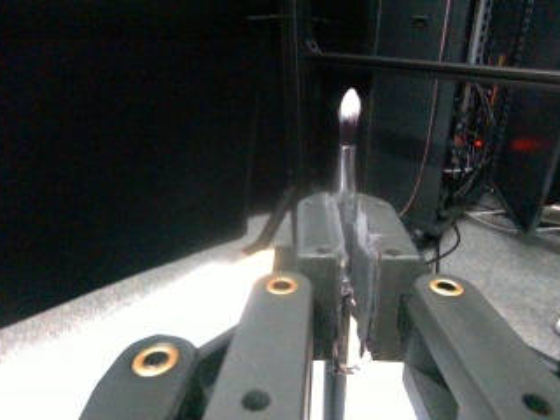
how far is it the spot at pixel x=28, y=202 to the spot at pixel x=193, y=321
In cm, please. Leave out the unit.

71.3

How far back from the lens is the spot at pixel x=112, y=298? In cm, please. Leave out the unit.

134.2

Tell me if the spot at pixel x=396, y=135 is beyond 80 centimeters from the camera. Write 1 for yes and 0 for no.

1

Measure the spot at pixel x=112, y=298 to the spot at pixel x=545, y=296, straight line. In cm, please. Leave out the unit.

150.8

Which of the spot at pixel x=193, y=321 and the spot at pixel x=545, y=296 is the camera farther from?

spot at pixel x=545, y=296

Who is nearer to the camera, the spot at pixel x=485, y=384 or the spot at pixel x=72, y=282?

spot at pixel x=485, y=384

